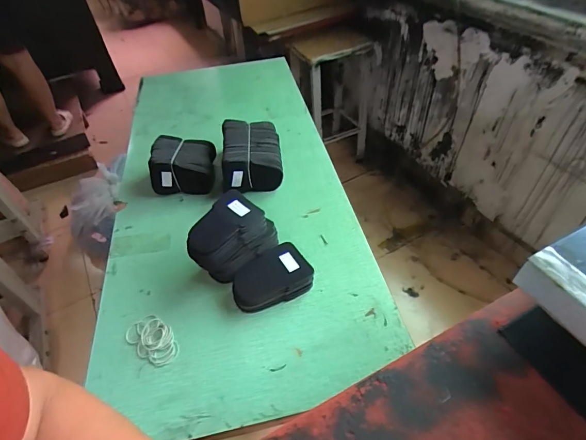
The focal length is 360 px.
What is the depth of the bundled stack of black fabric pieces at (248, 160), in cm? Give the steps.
Edge pixels: (243, 121), (243, 192)
True size ≈ 17.5 cm
Size in pixels = 192 - 121 = 71 px
Depth = focal length · true size / size in pixels = 360 · 17.5 / 71 = 88.7 cm
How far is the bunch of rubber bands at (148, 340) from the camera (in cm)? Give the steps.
Edge pixels: (137, 321), (170, 362)
True size ≈ 8.9 cm
Size in pixels = √((170 - 137)² + (362 - 321)²) = 53 px
Depth = focal length · true size / size in pixels = 360 · 8.9 / 53 = 60.5 cm
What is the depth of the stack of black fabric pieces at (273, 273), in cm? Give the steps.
Edge pixels: (235, 303), (308, 262)
True size ≈ 15.5 cm
Size in pixels = √((308 - 235)² + (303 - 262)²) = 84 px
Depth = focal length · true size / size in pixels = 360 · 15.5 / 84 = 66.4 cm
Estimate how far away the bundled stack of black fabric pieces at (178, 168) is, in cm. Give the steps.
Edge pixels: (148, 165), (214, 165)
True size ≈ 15.8 cm
Size in pixels = 214 - 148 = 66 px
Depth = focal length · true size / size in pixels = 360 · 15.8 / 66 = 86.2 cm
